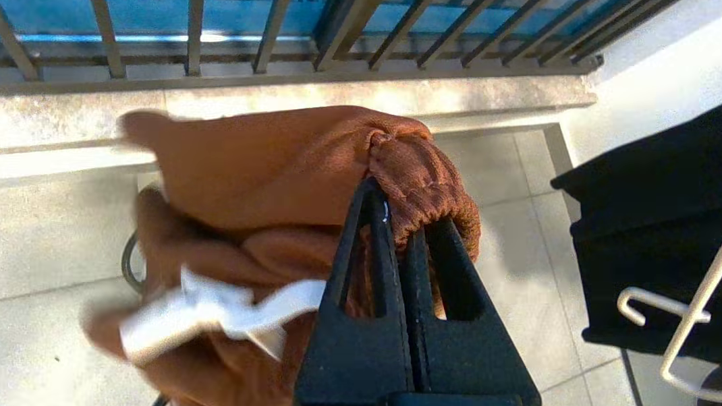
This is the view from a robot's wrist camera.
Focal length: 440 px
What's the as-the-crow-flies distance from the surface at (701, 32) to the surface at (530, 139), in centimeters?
I'd say 54.4 centimeters.
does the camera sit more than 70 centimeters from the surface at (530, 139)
yes
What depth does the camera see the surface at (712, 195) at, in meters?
0.641 meters or so.
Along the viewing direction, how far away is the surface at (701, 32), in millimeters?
The camera is 1065 millimeters from the surface at (701, 32).
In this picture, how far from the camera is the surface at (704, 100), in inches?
The depth is 42.6 inches.
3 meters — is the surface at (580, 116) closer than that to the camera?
yes
